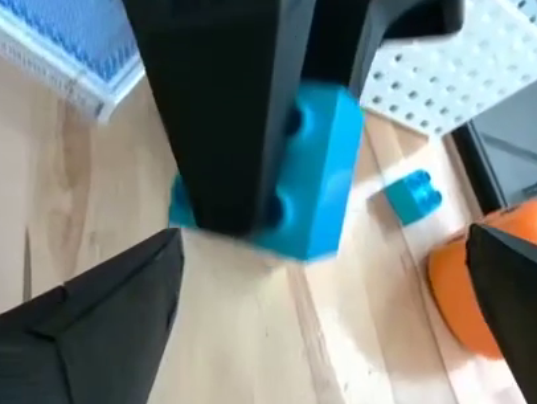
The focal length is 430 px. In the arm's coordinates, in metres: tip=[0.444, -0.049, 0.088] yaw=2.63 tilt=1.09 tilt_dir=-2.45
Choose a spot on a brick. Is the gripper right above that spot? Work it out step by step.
Brick: at (316, 174)
Spot straight below the gripper: (180, 339)
Offset right in the image ≈ -0.025 m (as if seen from straight overhead; perspective puts the point's pixel right of the landing spot)
Offset up in the image ≈ -0.002 m
Image right, in the arm's axes = (cos(yaw), sin(yaw)) = (cos(2.63), sin(2.63)) = (-0.872, 0.490)
Image up, in the arm's axes = (-sin(yaw), cos(yaw)) = (-0.490, -0.872)
Move = offset right · image right + offset up · image up = -0.025 · (-0.872, 0.490) + (-0.002) · (-0.490, -0.872) = (0.023, -0.011) m
New position = tip + move = (0.444, -0.049) + (0.023, -0.011) = (0.467, -0.060) m
Distance to move = √(0.023² + (-0.011)²) = 0.025 m
Lined up (within 0.02 m)? 0.025 ≥ 0.02, so no
